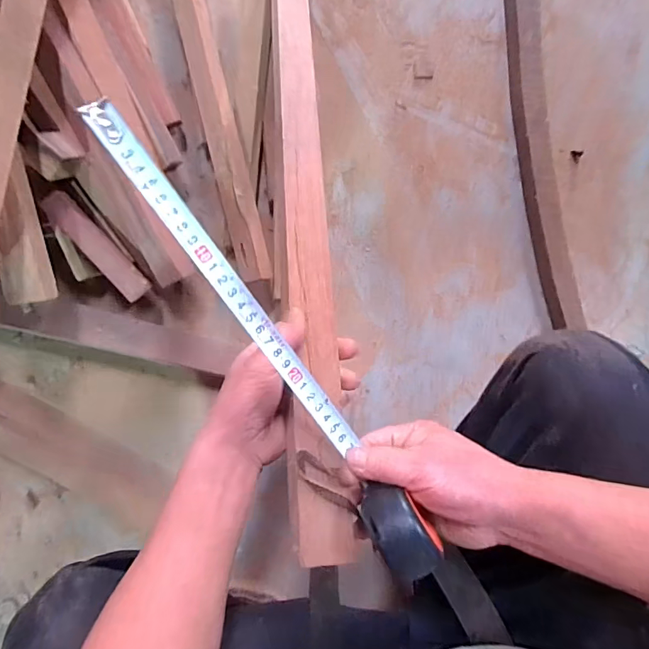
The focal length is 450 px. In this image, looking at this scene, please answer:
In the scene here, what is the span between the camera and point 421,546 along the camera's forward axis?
290mm

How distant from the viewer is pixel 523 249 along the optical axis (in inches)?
28.39

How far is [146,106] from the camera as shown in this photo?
0.566m

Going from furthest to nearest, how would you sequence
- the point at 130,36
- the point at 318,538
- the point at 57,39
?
the point at 130,36, the point at 57,39, the point at 318,538

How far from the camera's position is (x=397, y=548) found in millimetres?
290

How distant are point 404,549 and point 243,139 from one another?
1.757ft

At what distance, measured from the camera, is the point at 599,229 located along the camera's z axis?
741 millimetres

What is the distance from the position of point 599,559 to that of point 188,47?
27.37 inches

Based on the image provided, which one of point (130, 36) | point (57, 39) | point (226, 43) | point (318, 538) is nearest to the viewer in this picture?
point (318, 538)

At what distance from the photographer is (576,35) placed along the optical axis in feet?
2.402

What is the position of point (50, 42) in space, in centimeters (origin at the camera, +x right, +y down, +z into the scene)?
(-30.1, -31.0, 49.4)

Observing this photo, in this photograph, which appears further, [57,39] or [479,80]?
[479,80]

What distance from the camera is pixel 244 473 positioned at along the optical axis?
13.63 inches

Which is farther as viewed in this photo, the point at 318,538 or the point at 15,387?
the point at 15,387

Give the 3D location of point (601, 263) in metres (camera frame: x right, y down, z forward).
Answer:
(0.460, -0.101, 0.745)

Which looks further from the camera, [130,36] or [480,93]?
[480,93]

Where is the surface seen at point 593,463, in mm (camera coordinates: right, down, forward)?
(194, 100, 323)

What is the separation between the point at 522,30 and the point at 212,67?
465 millimetres

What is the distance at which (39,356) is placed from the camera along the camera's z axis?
2.022 ft

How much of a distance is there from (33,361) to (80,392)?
7.4cm

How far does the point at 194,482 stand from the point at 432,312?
470mm

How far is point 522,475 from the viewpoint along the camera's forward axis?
0.975ft

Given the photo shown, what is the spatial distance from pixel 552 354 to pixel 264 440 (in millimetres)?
235
